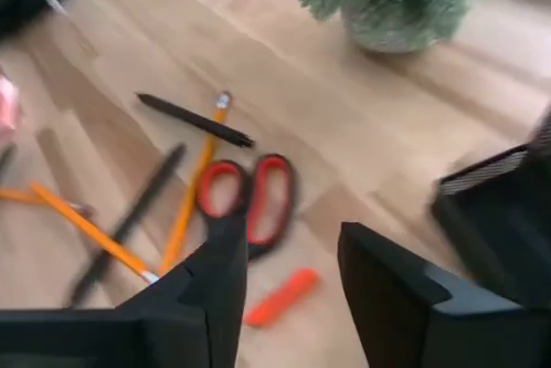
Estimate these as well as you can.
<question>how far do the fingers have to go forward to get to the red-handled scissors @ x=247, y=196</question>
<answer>Roughly 13.2 centimetres</answer>
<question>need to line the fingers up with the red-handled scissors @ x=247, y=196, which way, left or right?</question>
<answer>Left</answer>
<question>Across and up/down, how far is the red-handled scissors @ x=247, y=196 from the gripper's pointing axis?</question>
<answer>2.2 centimetres to the left, 5.1 centimetres down</answer>
